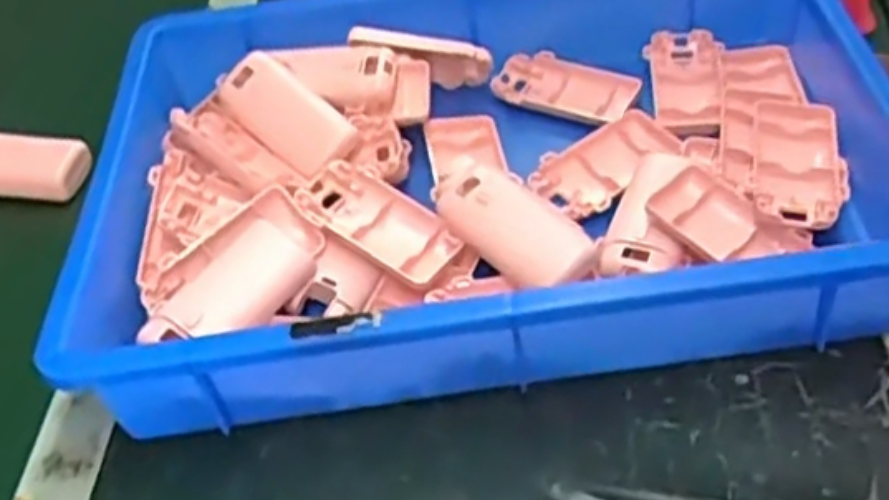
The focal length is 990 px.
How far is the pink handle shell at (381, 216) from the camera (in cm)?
56.3
